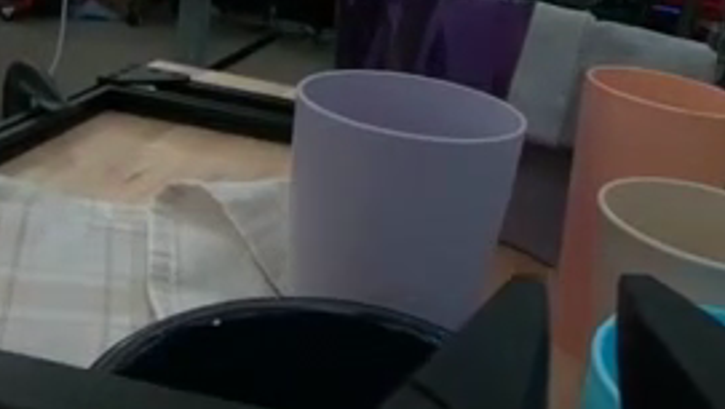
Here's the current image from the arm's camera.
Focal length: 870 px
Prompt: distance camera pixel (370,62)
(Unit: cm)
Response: 39.0

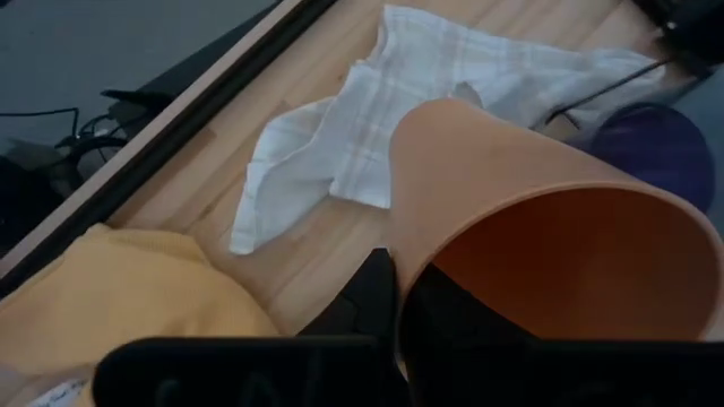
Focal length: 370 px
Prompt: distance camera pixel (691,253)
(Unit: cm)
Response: 8.5

